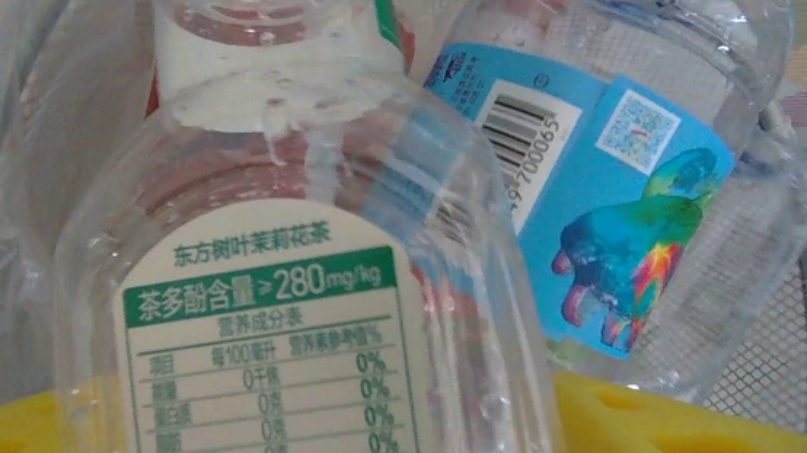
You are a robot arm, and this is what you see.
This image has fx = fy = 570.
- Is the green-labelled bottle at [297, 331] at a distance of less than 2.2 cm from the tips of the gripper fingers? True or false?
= false
